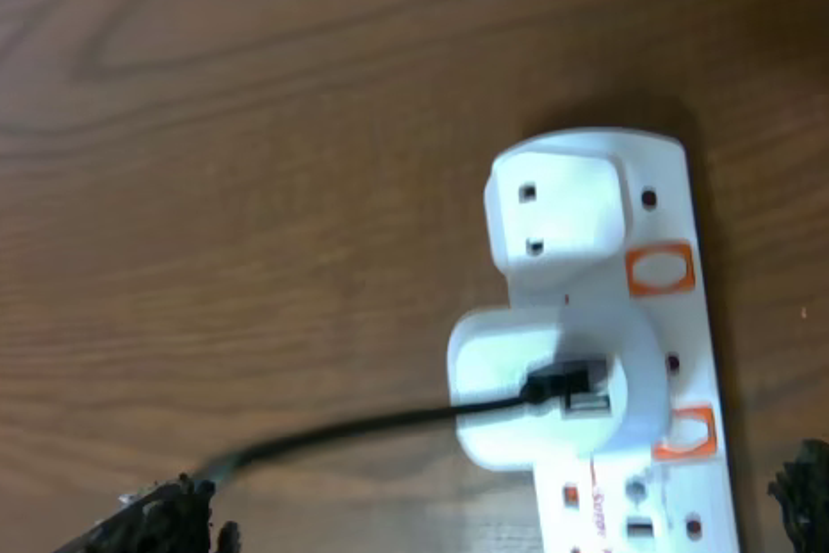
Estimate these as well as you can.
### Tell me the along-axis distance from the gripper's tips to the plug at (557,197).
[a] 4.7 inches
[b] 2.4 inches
a

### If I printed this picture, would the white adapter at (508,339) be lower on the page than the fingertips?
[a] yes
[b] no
b

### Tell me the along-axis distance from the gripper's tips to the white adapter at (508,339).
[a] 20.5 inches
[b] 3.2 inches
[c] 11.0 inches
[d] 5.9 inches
b

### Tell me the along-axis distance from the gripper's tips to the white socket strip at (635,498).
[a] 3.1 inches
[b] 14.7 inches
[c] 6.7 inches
a

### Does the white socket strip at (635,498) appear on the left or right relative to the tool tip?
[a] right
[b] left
a

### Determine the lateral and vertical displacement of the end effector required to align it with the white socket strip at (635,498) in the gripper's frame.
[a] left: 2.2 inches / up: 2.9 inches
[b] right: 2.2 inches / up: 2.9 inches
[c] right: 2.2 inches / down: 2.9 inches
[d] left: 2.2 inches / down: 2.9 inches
c

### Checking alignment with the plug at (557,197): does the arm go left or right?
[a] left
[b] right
b

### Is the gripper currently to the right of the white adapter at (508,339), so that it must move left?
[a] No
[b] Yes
a

